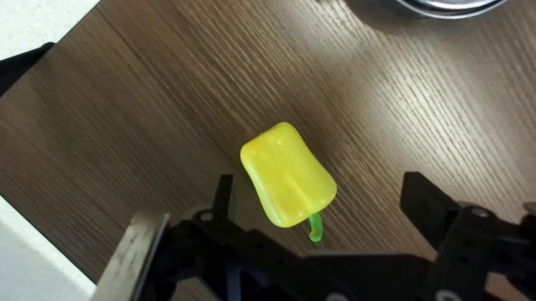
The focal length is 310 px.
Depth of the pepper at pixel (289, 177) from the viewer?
175 mm
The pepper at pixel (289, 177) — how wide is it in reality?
43 mm
